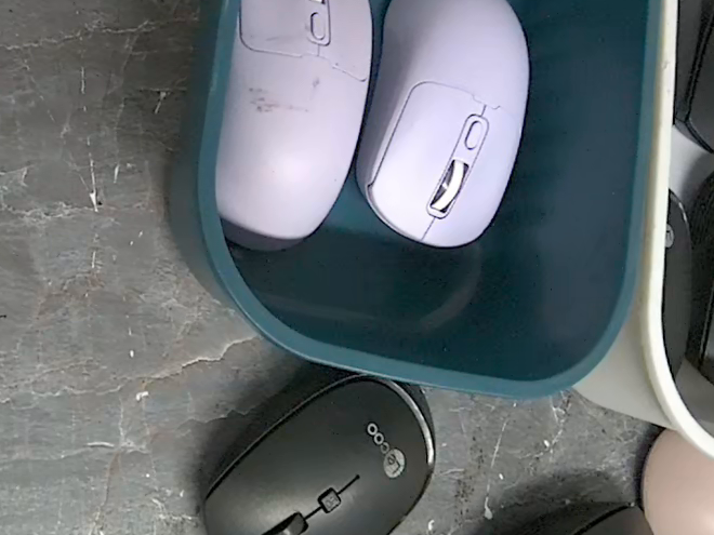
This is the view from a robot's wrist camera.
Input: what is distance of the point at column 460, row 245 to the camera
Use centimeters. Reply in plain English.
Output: The point at column 460, row 245 lies at roughly 31.2 centimeters from the camera.
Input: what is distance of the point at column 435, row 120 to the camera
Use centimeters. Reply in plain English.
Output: The point at column 435, row 120 lies at roughly 28.7 centimeters from the camera.
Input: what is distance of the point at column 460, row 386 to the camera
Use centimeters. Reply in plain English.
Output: The point at column 460, row 386 lies at roughly 24.9 centimeters from the camera.
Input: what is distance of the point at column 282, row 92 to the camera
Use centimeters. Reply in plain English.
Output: The point at column 282, row 92 lies at roughly 24.7 centimeters from the camera.
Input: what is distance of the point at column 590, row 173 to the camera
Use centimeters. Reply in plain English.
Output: The point at column 590, row 173 lies at roughly 30.3 centimeters from the camera.
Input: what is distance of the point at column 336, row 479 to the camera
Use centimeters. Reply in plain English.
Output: The point at column 336, row 479 lies at roughly 26.8 centimeters from the camera.
